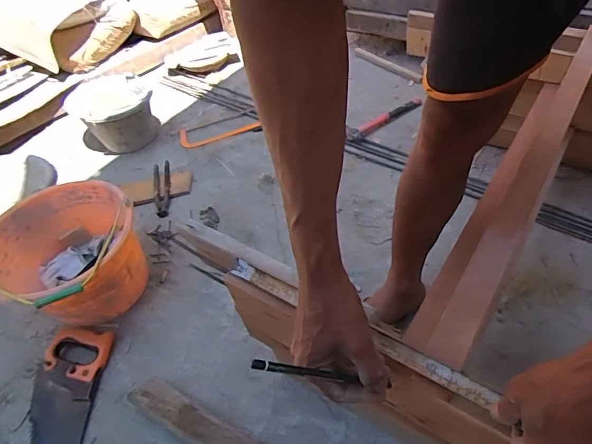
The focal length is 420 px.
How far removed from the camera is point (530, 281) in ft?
2.893

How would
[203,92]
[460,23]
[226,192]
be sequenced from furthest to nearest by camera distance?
[203,92] > [226,192] > [460,23]

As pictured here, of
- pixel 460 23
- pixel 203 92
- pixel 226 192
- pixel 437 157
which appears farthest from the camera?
pixel 203 92

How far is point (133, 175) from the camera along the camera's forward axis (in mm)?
1343

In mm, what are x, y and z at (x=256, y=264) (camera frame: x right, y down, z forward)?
(-50, 58, 597)

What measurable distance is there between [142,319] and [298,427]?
0.422 m

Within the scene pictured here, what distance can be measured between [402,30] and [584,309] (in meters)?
1.125

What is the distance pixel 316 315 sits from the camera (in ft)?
1.279

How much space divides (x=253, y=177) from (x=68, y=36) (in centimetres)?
82.1

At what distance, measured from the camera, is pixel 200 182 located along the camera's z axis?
4.109ft

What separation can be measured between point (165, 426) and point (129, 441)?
62 mm

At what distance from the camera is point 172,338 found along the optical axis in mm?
950

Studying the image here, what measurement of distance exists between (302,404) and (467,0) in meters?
0.724

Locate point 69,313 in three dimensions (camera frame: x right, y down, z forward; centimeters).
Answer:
(-44.4, 17.9, 93.1)

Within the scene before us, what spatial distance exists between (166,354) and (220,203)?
0.423 meters

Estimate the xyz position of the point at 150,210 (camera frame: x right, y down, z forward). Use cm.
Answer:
(-37.7, -3.3, 119.7)

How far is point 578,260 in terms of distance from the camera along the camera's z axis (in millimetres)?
882

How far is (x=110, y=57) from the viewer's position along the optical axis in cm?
164.2

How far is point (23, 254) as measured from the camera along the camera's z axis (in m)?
0.967

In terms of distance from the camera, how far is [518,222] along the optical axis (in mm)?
533

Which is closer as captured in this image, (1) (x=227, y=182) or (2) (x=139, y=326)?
(2) (x=139, y=326)

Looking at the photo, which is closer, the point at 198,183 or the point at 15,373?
the point at 15,373
